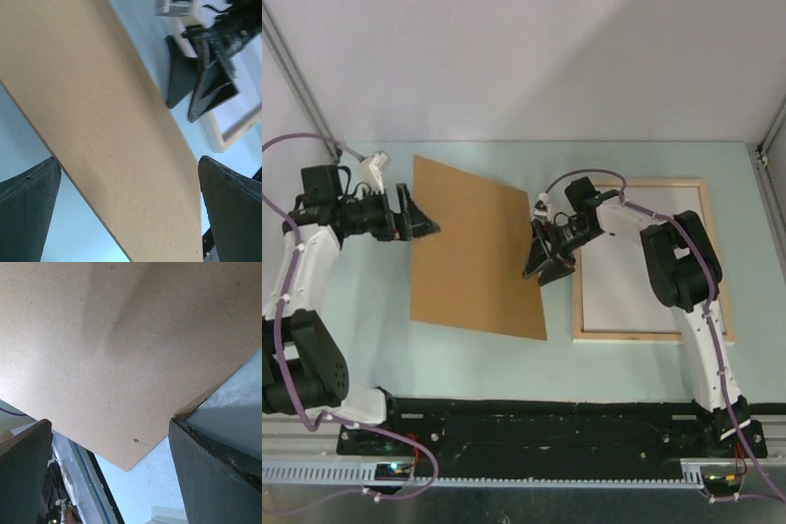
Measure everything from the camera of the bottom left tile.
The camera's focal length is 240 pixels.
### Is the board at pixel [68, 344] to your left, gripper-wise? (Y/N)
Y

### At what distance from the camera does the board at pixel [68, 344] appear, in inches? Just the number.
5.5

